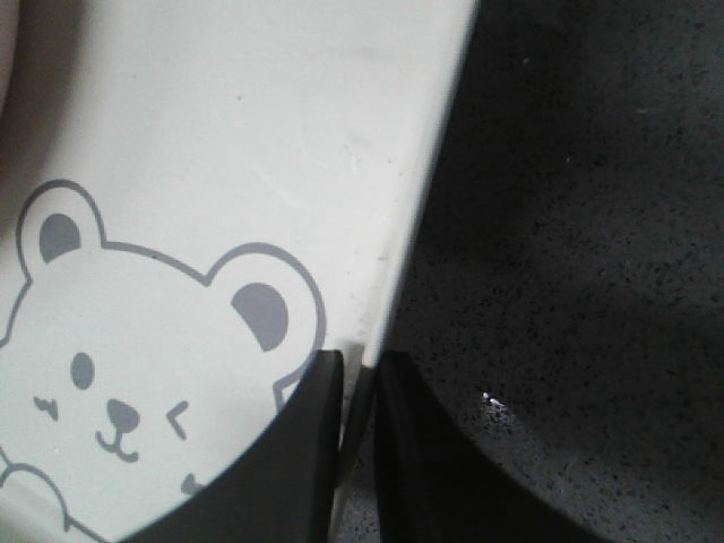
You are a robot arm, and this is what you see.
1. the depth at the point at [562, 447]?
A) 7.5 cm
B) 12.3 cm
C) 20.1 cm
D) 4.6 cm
C
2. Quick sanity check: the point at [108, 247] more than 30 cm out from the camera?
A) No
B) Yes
A
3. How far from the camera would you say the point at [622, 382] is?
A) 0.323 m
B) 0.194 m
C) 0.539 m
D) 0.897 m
B
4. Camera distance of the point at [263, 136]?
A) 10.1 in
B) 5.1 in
B
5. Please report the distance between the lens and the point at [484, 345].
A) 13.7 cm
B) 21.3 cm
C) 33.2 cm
B
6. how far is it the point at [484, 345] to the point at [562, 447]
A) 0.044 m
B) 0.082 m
A
